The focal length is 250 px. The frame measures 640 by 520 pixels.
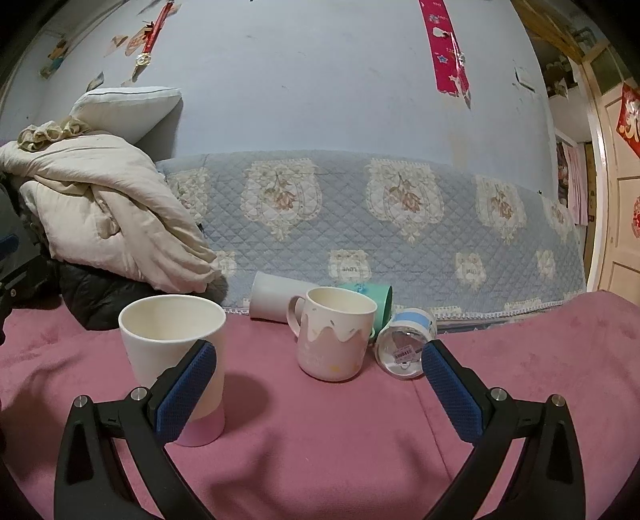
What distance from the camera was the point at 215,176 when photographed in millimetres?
561

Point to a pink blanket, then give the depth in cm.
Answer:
(320, 432), 18.8 cm

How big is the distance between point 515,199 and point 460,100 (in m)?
0.352

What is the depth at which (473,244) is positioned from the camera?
51.0 centimetres

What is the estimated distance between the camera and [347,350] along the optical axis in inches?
9.81

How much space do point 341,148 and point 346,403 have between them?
598mm

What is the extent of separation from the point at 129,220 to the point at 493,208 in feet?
2.616

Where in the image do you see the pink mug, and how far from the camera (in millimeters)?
(335,336), 243 millimeters

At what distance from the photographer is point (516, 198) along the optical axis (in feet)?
1.675

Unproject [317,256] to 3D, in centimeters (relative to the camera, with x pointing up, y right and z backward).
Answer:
(2.8, -0.4, -52.8)

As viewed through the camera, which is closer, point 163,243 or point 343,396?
point 343,396

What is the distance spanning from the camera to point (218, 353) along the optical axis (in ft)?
0.463

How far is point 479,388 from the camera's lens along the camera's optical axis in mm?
65

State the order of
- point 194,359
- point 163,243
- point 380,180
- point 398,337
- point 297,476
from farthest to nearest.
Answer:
point 380,180 → point 163,243 → point 398,337 → point 297,476 → point 194,359

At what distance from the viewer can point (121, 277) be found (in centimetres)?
29.9

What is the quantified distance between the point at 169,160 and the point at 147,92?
0.793ft

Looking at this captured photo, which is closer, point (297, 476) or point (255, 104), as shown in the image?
point (297, 476)

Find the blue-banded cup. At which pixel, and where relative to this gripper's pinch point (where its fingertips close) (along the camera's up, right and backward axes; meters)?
(406, 346), offset (-0.063, 0.111, -0.165)

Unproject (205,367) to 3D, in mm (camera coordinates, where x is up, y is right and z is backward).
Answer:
(-43, -50, -93)

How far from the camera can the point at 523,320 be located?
0.421m

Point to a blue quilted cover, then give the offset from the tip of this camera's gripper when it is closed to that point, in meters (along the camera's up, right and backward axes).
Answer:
(360, 224), offset (0.135, 0.087, -0.401)
